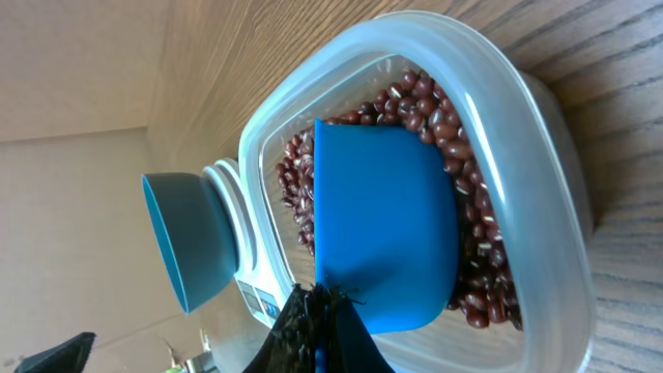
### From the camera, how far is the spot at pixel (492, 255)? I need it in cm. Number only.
10.6

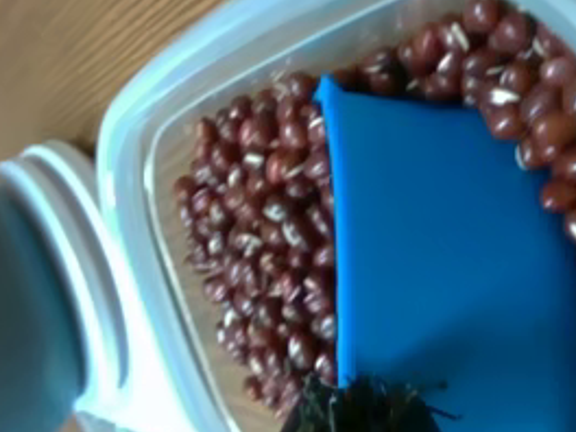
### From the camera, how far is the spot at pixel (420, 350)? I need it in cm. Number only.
10.2

